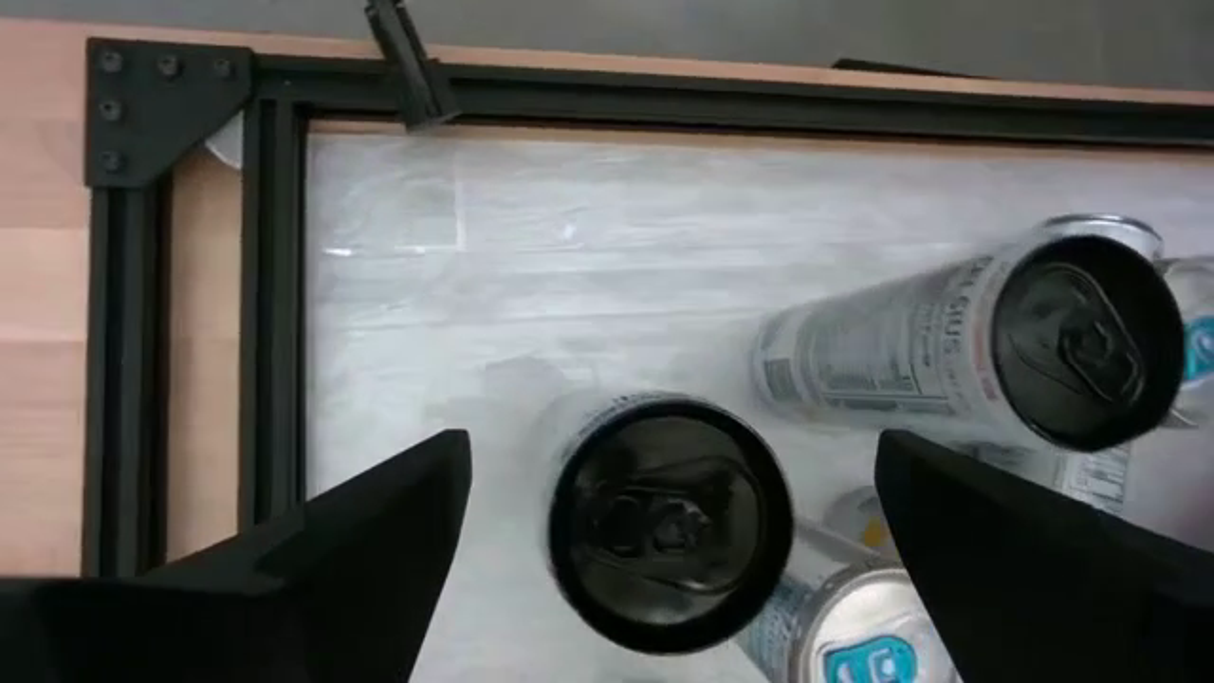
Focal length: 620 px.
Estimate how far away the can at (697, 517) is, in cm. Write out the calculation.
True size ≈ 5.3 cm
Edges: (546, 527), (790, 512)
Size in pixels = √((790 - 546)² + (527 - 512)²) = 244 px
Depth = focal length · true size / size in pixels = 620 · 5.3 / 244 = 13.5 cm
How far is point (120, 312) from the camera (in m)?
0.242
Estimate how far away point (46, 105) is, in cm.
24.5
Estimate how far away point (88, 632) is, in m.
0.039
